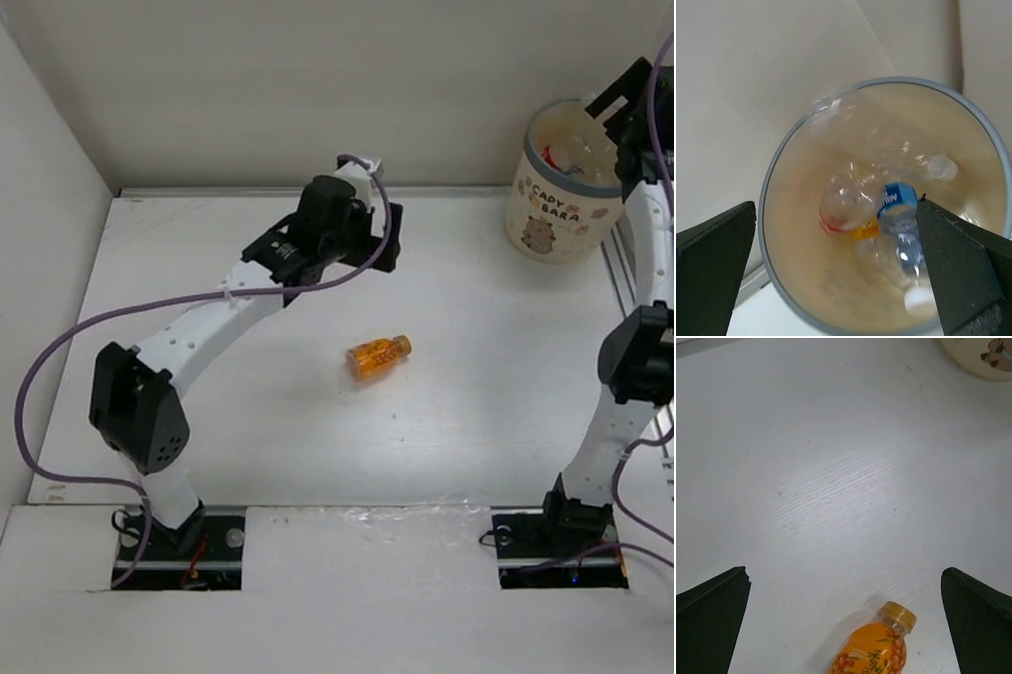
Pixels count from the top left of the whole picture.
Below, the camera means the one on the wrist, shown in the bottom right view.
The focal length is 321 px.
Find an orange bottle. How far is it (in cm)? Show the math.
Position in the image: (870, 669)
Opposite edges: (847, 641), (900, 672)
Size in pixels = sqrt((900 - 847)^2 + (672 - 641)^2) = 61 px
Physical size: about 6.2 cm
Distance from the camera = focal length * physical size / size in pixels = 321 * 6.2 / 61 = 32.6 cm
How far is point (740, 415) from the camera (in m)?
0.39
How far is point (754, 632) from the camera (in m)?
0.35
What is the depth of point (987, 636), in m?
0.10
